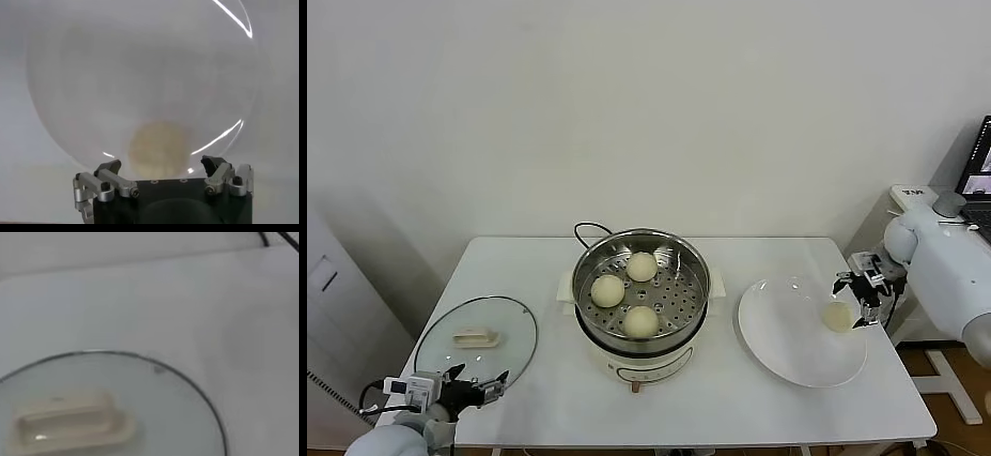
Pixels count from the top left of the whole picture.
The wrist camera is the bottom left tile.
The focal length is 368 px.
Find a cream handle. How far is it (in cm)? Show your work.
Pixel: (72, 422)
Edges: (10, 432), (130, 414)
Size in the image = sqrt((130 - 10)^2 + (432 - 414)^2) = 121 px
Real size: about 10.5 cm
Distance from the camera = focal length * real size / size in the image = 368 * 10.5 / 121 = 31.9 cm
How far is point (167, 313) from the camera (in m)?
0.493
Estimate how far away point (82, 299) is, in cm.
53.5
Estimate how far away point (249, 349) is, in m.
0.431
